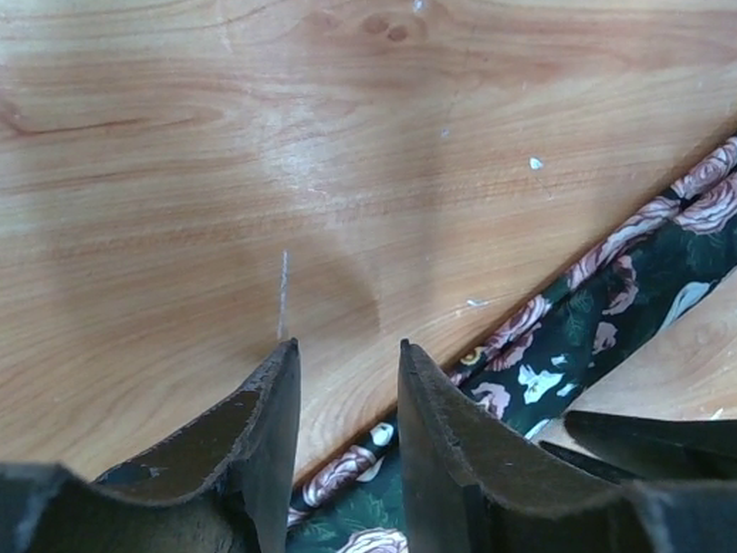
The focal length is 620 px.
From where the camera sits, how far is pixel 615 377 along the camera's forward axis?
0.683 feet

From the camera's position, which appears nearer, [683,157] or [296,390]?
[296,390]

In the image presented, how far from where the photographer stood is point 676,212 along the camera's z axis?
17.5 centimetres

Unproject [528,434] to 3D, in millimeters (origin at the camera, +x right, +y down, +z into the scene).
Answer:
(47, 46, 179)

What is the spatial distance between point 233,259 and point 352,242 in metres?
0.028

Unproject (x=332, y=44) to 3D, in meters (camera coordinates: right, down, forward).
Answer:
(-0.007, -0.046, 0.122)

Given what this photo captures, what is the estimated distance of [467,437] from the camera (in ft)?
0.293

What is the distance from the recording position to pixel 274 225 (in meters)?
0.134

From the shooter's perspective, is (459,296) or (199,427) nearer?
(199,427)

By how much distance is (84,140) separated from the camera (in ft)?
0.367

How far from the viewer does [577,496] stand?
6.4 centimetres

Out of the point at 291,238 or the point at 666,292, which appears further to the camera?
the point at 666,292

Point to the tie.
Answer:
(679,235)

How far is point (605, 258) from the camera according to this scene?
17.3cm

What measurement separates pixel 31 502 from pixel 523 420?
0.521 ft

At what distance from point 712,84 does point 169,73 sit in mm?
141

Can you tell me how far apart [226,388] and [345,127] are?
6.8cm

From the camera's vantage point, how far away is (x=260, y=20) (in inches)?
4.53
